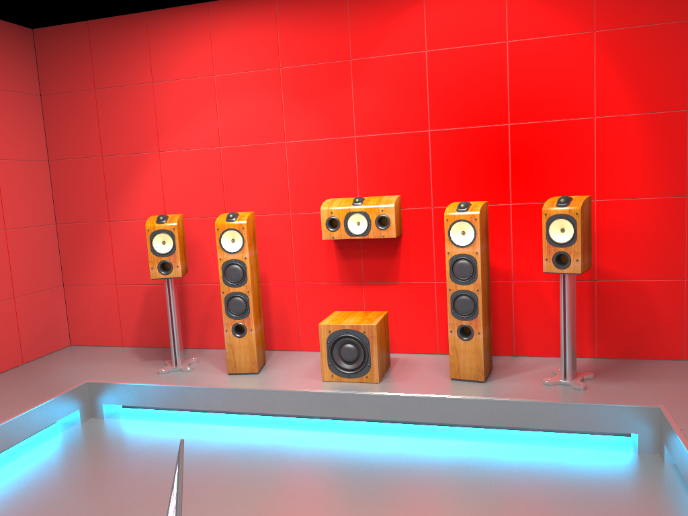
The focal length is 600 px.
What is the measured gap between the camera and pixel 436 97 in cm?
383

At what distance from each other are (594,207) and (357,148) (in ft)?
5.09

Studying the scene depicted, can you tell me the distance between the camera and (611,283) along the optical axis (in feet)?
12.1

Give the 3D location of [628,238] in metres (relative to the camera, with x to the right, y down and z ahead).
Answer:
(1.74, -0.12, 3.64)

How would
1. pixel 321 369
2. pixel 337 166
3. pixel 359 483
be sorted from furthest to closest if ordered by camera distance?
1. pixel 337 166
2. pixel 321 369
3. pixel 359 483

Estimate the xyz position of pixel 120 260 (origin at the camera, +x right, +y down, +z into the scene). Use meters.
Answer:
(-1.74, 0.02, 4.64)

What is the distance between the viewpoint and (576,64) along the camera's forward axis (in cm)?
358

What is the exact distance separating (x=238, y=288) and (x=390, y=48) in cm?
183

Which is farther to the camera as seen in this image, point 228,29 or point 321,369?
point 228,29

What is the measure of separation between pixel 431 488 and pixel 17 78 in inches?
160

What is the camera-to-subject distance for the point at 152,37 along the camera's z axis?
14.1 ft

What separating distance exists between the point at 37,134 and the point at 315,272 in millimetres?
2433

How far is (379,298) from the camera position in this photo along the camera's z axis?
4116mm

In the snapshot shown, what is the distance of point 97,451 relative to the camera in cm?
342

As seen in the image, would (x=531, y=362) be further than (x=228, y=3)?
No

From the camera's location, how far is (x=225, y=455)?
129 inches

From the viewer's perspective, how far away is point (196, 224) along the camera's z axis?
14.5ft

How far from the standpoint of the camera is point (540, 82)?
3.65 meters

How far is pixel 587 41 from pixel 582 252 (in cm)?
132

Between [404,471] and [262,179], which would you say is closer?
[404,471]

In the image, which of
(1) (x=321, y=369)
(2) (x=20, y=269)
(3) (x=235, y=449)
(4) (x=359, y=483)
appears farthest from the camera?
(2) (x=20, y=269)

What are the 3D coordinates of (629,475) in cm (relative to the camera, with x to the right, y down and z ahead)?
(135, 103, 282)

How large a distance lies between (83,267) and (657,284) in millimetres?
4137
